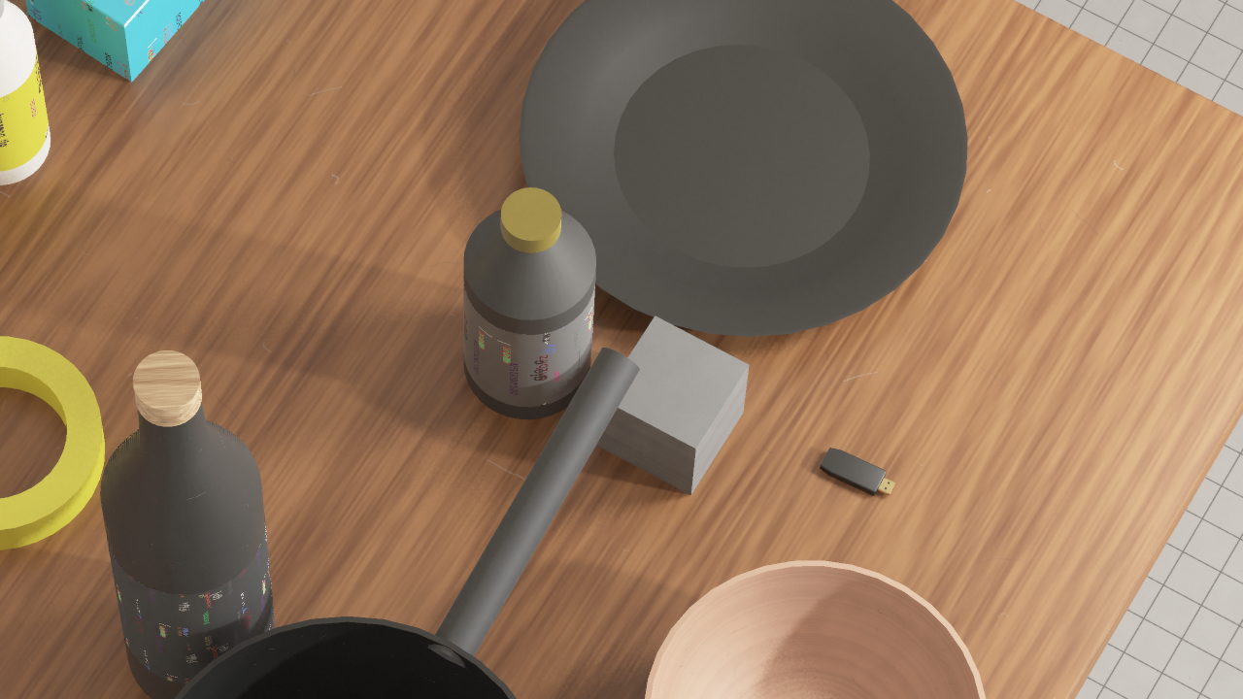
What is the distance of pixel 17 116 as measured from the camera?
7.669ft

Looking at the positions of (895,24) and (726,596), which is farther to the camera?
(895,24)

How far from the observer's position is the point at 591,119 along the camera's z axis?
2411 mm

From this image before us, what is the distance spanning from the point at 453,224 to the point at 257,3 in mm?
175

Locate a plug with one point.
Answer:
[856,472]

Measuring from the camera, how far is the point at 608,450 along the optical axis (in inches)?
91.72

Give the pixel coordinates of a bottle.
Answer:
[528,307]

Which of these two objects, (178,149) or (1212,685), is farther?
(1212,685)

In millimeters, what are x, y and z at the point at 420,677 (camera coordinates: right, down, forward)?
(-99, 161, 2198)

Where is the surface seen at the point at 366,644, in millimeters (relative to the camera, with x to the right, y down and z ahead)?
(-124, 143, 2177)

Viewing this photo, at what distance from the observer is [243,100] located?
242.0 cm

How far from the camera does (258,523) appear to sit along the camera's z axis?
2.116m

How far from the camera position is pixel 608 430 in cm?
230.9

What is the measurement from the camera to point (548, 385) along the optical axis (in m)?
2.306

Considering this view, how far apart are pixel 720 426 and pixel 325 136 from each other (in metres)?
0.283

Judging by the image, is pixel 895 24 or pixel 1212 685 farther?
pixel 1212 685

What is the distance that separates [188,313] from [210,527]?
0.979 feet

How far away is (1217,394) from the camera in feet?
7.731

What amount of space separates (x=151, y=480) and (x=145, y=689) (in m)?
0.225
